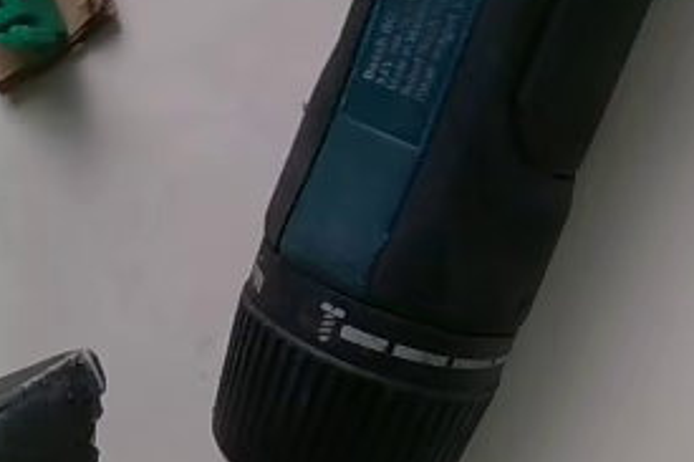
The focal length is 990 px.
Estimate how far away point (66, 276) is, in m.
0.17
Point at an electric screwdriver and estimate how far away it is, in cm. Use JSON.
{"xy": [518, 82], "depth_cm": 11.6}
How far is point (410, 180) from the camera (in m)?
0.12
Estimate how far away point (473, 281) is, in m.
0.12
